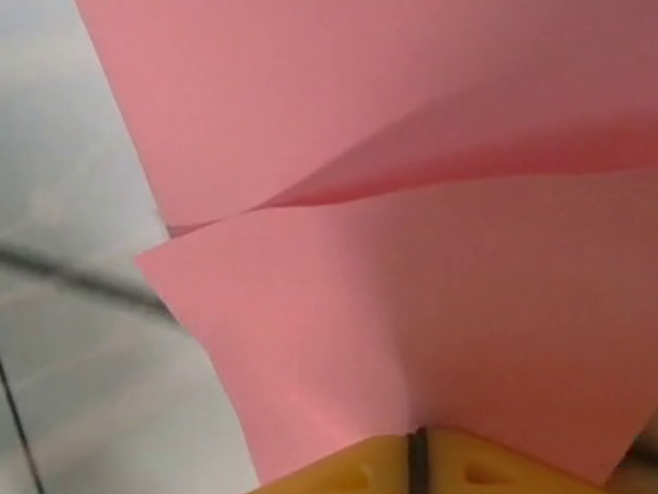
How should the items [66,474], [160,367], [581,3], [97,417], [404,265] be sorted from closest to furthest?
1. [581,3]
2. [404,265]
3. [160,367]
4. [97,417]
5. [66,474]

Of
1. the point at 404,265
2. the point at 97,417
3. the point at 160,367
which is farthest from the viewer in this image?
the point at 97,417

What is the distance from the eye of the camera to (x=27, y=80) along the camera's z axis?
0.131 metres

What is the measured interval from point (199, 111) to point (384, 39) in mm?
33

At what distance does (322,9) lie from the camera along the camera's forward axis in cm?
8.1

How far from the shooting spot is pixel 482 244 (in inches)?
3.05

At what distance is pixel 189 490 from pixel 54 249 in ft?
0.158

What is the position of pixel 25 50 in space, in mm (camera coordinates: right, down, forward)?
(-47, -31, 128)

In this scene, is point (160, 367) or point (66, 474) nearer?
point (160, 367)

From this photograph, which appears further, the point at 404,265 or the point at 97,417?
the point at 97,417

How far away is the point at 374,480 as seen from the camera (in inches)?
3.16

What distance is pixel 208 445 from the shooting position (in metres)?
0.135

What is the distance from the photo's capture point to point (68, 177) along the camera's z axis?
5.26 inches

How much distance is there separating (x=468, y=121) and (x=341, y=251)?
0.083 feet

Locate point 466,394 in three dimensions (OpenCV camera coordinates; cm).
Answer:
(1.5, 1.6, 8.7)

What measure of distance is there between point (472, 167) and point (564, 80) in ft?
0.044

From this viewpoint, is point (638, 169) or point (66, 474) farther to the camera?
point (66, 474)

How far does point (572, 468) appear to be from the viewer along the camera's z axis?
81 millimetres

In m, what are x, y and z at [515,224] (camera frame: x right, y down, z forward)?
(0.017, -0.002, 0.074)

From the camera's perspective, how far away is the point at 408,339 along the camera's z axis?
9.0cm

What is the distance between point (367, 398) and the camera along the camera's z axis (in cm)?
10.0

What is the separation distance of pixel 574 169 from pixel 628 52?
1.1 centimetres

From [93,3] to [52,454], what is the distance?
0.378ft
